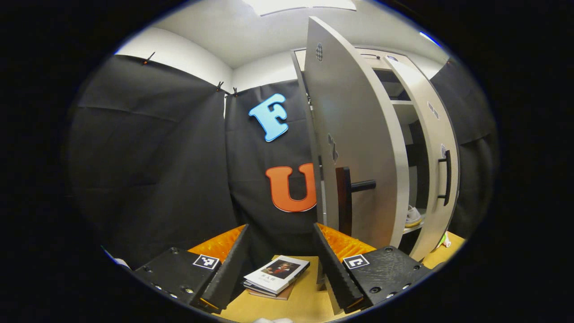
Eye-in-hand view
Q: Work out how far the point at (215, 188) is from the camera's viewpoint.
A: roughly 72.3 centimetres
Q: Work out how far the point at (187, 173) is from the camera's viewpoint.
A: roughly 59.1 centimetres
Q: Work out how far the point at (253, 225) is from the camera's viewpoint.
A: roughly 82.2 centimetres
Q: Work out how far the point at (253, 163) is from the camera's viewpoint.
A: roughly 85.8 centimetres
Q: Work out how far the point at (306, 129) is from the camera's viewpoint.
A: roughly 85.6 centimetres
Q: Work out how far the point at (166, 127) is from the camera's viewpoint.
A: roughly 48.9 centimetres
